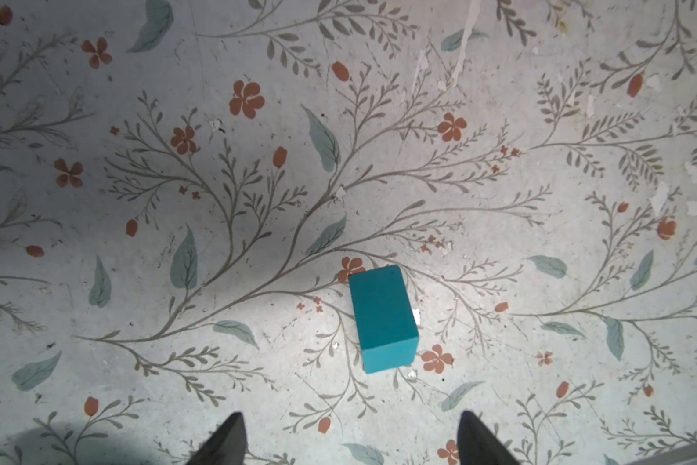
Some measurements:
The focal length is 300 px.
- I'm aiming for the teal block: left or right from here?
= right
- how much further forward from the gripper tips to the teal block
Use meters. Digits only.
= 0.057
